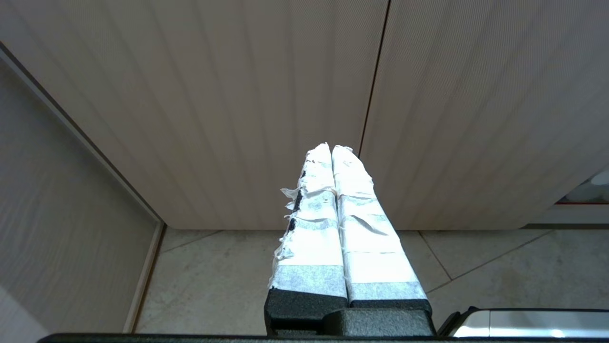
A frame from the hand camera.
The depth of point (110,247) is 61.0 centimetres.
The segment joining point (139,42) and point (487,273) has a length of 83.0 centimetres.
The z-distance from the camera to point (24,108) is 42.3 centimetres.
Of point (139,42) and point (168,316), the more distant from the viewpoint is point (168,316).
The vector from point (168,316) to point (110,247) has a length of 20.8 centimetres.
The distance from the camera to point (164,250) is 78.3 centimetres.
